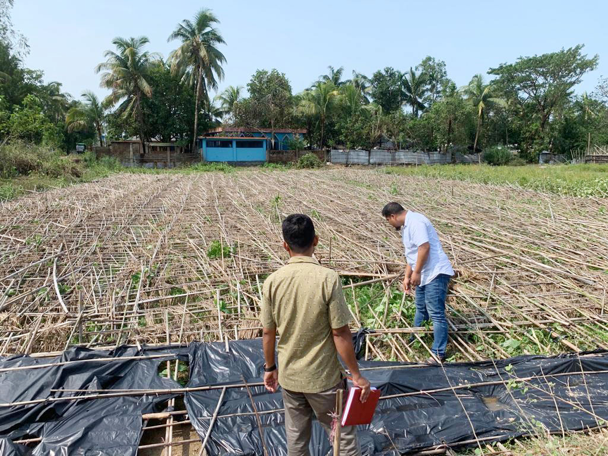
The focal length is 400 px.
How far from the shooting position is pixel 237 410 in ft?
9.16

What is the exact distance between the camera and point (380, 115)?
1145 inches

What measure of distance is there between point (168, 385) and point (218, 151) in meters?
26.0

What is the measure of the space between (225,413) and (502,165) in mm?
30246

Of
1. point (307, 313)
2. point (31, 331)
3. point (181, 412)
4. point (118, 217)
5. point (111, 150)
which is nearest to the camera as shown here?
point (307, 313)

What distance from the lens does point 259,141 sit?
92.6 feet

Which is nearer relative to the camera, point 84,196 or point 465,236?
point 465,236

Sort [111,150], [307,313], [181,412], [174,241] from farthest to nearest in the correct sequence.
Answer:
[111,150] → [174,241] → [181,412] → [307,313]

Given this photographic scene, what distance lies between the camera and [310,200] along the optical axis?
10.6m

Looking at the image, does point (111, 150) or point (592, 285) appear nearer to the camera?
point (592, 285)

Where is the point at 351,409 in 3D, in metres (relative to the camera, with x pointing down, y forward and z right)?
(0.85, 1.89, 0.22)

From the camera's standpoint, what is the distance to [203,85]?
1114 inches

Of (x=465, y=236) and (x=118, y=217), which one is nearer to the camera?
(x=465, y=236)

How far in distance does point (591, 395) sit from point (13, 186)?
547 inches

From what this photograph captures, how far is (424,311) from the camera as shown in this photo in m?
3.87

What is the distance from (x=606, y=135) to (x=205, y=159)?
2954 cm

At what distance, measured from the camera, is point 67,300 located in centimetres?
453

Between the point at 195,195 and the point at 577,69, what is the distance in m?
30.1

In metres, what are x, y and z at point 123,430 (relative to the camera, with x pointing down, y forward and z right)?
(1.30, 2.60, -1.17)

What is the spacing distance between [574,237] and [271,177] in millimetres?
12163

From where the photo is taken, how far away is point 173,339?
12.6 ft

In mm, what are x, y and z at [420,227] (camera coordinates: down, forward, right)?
(-3, 3414, 988)

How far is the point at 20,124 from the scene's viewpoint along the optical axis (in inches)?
595
